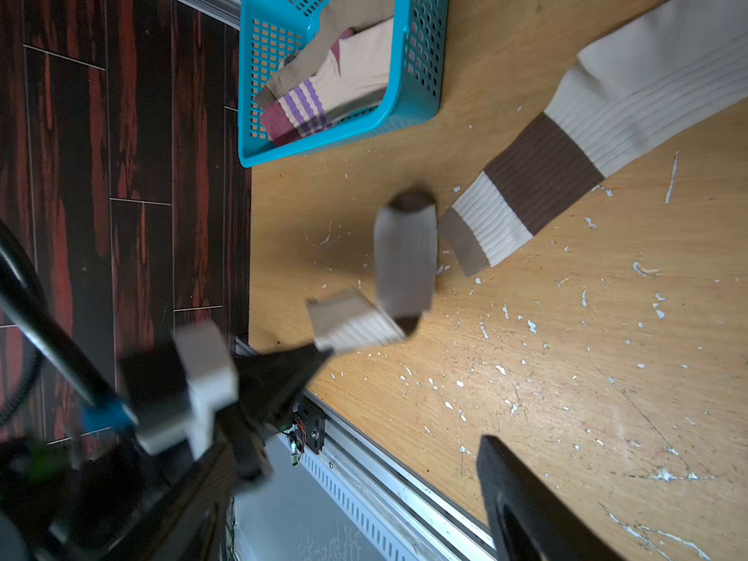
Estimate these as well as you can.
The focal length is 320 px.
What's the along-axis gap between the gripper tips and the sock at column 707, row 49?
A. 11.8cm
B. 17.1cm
B
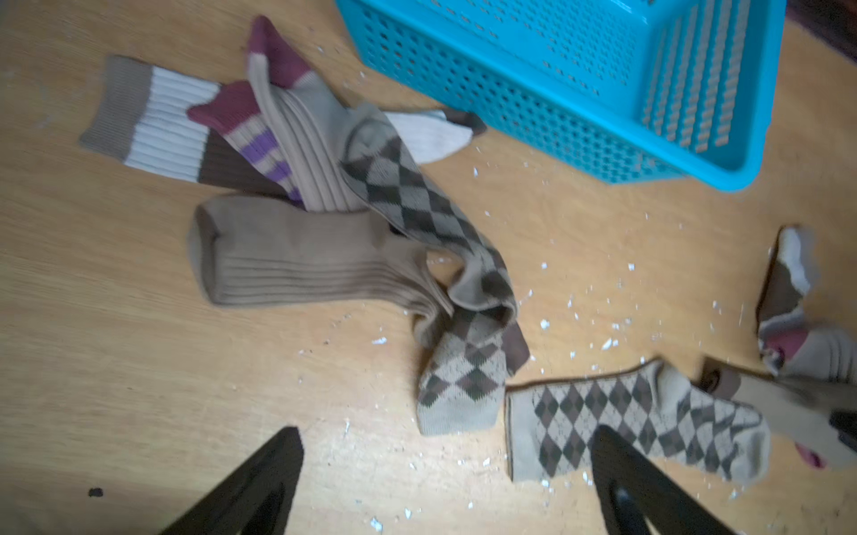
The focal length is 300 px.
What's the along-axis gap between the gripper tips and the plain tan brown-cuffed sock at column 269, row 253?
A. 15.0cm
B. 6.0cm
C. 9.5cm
A
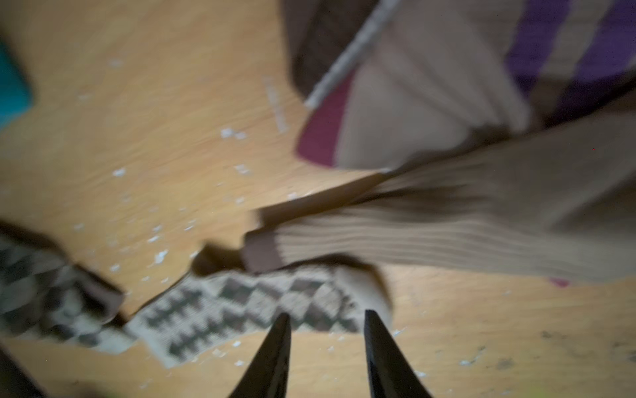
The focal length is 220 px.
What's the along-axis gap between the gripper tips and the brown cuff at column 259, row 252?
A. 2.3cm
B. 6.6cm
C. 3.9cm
B
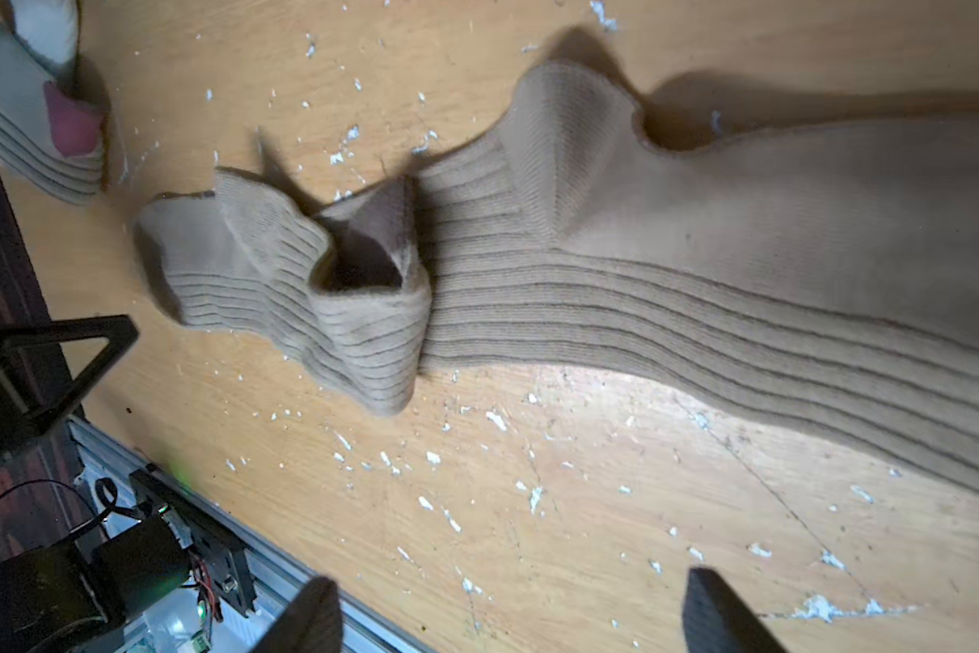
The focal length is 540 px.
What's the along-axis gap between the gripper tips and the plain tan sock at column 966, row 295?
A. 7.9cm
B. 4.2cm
B
